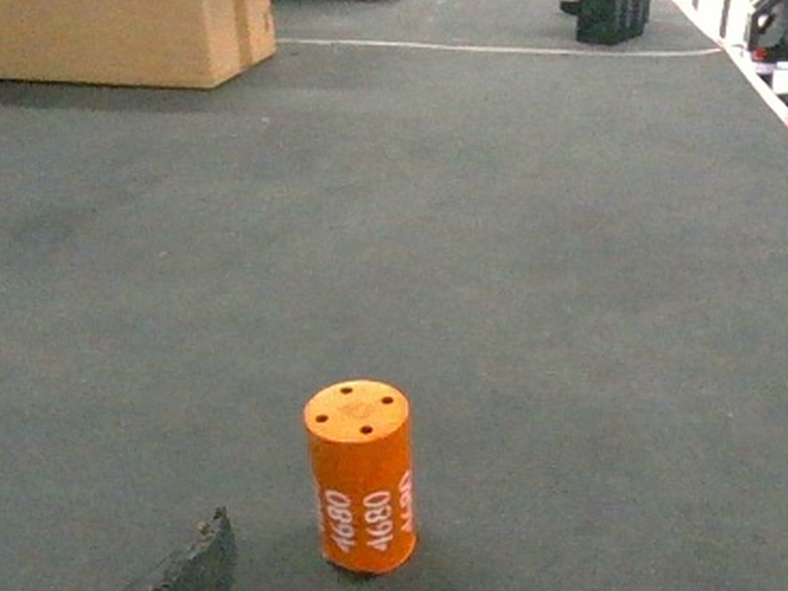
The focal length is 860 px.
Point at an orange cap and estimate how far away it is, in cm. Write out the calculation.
Pixel: (355, 419)
Endpoints: (355, 380), (364, 572)
Span in the image = sqrt((364 - 355)^2 + (572 - 380)^2) = 192 px
Actual span ≈ 8.8 cm
Depth = focal length * actual span / span in the image = 860 * 8.8 / 192 = 39.4 cm
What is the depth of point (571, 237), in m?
0.76
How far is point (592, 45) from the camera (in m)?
1.50
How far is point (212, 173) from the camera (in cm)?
88.3
